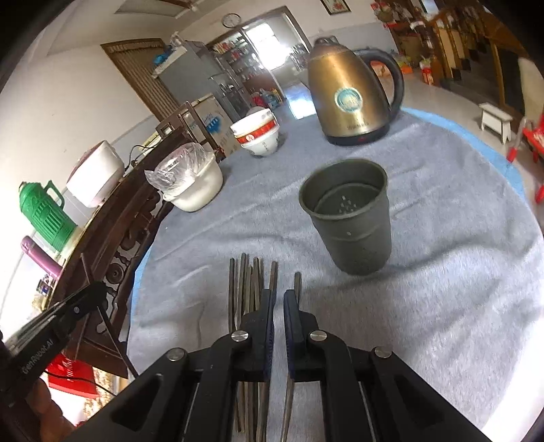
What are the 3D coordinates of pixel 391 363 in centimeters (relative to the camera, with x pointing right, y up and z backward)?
(4.3, -4.6, -5.9)

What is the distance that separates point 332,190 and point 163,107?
2.87 metres

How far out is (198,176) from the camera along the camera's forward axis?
1.491 feet

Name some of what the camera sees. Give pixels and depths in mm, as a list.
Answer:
- cup (350, 224): 155 mm
- single chopstick (298, 282): 250 mm

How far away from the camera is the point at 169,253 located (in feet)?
1.52

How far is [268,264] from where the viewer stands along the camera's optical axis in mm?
292

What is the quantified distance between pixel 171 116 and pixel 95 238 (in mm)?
1355

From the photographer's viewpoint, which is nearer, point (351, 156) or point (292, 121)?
point (351, 156)

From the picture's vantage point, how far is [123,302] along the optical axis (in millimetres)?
453

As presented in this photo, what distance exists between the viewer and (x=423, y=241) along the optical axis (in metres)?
0.20

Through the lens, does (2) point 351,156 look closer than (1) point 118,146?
Yes

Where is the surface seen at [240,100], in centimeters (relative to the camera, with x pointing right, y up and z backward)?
(-54.5, 217.7, -271.5)

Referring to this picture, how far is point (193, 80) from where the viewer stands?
6.587 ft

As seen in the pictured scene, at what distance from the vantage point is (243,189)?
1.536 feet

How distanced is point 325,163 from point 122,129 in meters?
2.16

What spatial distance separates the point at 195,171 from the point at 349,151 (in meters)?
0.35

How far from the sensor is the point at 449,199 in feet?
0.67

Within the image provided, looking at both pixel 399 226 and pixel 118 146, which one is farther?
pixel 118 146
